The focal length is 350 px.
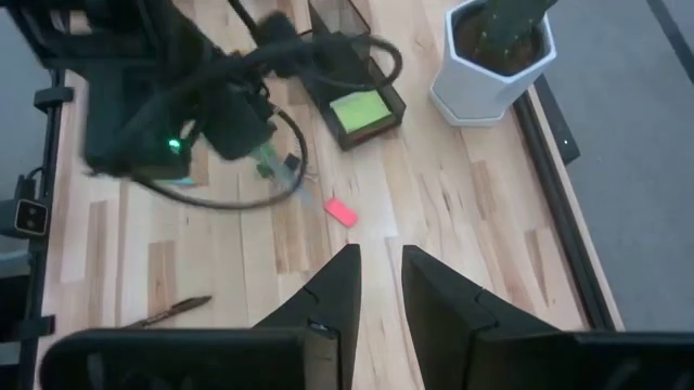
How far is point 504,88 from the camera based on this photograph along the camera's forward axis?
432 mm

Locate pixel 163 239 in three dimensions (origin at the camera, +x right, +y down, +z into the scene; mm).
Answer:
(-262, 61, 499)

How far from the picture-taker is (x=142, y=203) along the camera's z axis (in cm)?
51.6

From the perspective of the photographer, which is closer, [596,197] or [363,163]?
[363,163]

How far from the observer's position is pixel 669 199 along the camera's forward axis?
1.413 meters

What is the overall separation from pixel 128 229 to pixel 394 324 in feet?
1.312

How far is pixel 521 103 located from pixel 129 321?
0.654 metres

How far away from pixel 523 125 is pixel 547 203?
128 mm

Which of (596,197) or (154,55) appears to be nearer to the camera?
(154,55)

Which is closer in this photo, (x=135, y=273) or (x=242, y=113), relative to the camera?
(x=242, y=113)

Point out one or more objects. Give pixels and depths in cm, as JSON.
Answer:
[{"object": "pink eraser", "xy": [341, 211], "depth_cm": 50.7}]

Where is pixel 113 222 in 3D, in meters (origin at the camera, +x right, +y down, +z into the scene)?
(-0.339, 0.037, 0.506)

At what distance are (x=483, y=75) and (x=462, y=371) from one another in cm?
42.7

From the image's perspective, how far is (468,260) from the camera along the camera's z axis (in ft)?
1.614

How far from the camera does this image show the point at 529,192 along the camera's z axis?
0.521m

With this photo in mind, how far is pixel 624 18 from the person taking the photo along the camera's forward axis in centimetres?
169.7

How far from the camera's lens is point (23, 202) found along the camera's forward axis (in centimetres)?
46.8

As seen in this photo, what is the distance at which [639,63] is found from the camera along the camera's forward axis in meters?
1.617
